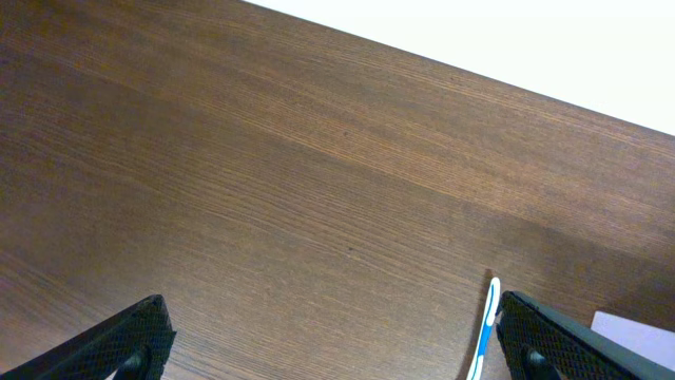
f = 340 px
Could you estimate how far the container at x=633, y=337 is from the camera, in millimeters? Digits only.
296
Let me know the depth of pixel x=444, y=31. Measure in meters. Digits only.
0.385
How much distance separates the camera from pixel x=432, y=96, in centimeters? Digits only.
39.9
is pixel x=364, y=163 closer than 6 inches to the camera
No
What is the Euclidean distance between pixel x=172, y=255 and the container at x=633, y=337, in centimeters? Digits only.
44.9
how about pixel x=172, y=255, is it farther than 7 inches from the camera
Yes
